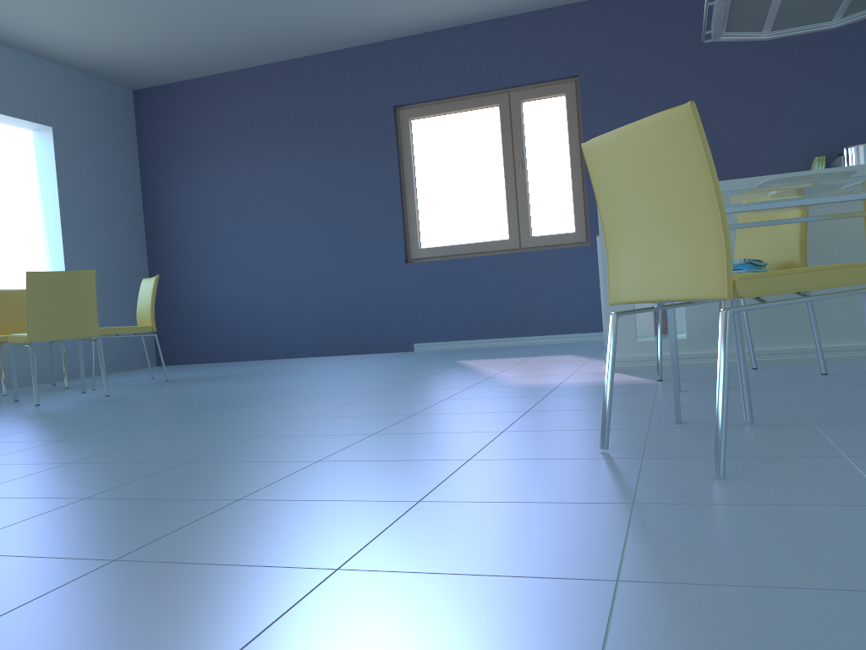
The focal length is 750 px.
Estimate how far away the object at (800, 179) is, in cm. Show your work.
Edge pixels: (757, 187), (856, 170)
Physical span ~ 26.2 cm
Apparent span = sqrt((856 - 757)**2 + (187 - 170)**2) = 100 px
Distance = focal length * physical span / apparent span = 750 * 26.2 / 100 = 196.5 cm
